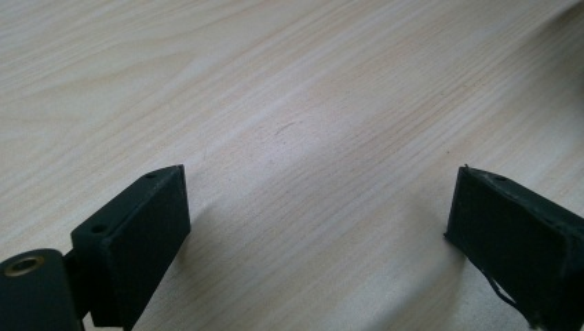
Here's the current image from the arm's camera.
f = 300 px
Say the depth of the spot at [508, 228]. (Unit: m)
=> 0.064
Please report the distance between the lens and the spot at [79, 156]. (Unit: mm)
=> 113
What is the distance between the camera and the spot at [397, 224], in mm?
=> 101
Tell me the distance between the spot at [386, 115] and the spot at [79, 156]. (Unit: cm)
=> 12.1
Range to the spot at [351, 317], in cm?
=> 8.8
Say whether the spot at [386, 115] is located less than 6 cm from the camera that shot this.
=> No
